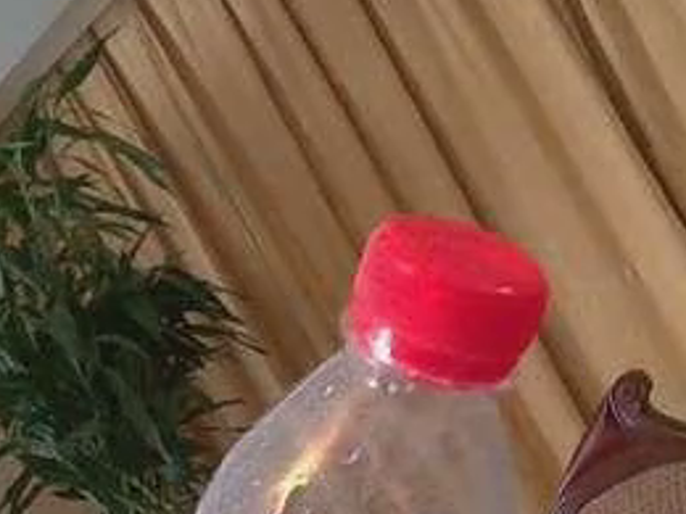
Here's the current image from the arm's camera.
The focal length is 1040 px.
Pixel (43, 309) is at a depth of two hundred ten centimetres.
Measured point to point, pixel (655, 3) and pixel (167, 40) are one hundred twenty-four centimetres apart.
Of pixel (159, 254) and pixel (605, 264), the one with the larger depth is pixel (159, 254).
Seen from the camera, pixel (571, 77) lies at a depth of two hundred twenty-seven centimetres.
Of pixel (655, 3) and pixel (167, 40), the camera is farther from pixel (167, 40).
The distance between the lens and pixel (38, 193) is two hundred thirty-six centimetres.
